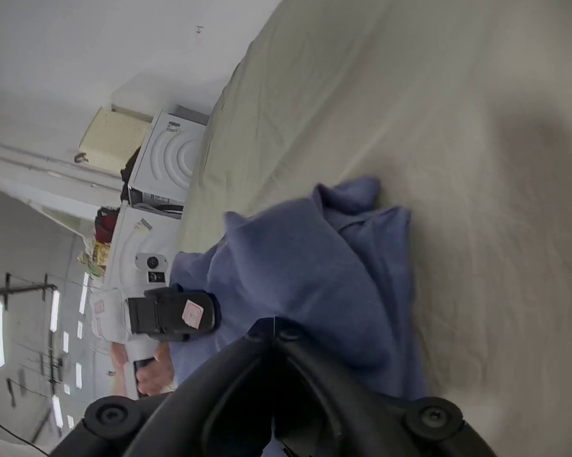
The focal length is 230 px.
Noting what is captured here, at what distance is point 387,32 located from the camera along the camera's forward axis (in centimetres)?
14.9

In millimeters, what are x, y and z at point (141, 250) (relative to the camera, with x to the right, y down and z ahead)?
(-734, 116, 1041)

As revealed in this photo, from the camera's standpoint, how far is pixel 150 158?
3.740 feet

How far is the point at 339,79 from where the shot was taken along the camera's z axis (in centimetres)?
20.1

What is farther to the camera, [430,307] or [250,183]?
[250,183]

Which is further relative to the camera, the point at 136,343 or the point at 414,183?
the point at 136,343

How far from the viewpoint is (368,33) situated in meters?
0.173

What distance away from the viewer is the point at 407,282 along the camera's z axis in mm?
104

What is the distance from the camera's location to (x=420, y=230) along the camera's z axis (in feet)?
0.359

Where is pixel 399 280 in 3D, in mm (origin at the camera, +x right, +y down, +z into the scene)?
(56, 26, 105)

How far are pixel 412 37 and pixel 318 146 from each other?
0.424 feet

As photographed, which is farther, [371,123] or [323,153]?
[323,153]

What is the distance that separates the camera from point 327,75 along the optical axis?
0.223 m

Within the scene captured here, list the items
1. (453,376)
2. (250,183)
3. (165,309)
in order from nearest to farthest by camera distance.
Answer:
1. (453,376)
2. (165,309)
3. (250,183)

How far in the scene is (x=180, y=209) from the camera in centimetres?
124.3

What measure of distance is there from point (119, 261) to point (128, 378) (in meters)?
0.995

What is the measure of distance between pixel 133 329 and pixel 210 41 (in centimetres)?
125.1

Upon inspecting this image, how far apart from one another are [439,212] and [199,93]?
60.13 inches

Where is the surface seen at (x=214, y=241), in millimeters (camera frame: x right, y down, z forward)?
(-131, 25, 419)

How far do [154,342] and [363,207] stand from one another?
26.6 centimetres

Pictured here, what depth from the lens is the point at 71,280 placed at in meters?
2.276

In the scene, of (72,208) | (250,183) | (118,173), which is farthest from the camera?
(72,208)

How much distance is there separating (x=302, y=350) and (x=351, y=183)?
0.354ft
